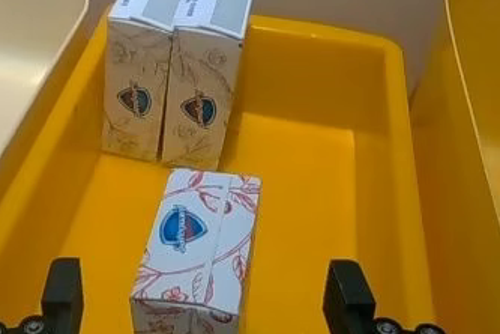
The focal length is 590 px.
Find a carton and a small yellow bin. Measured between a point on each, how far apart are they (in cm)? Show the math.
Carton: pixel (191, 276), depth ≈ 18.9 cm
Small yellow bin: pixel (322, 121), depth ≈ 39.0 cm
Gap across the image ≈ 11.3 cm
Depth gap = 39.0 - 18.9 = 20.1 cm
Total distance = √(gap across the image² + depth gap²) = √(11.3² + 20.1²) = 23.1 cm
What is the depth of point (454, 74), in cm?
26.1
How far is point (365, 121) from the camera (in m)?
0.369
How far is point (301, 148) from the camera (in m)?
0.381
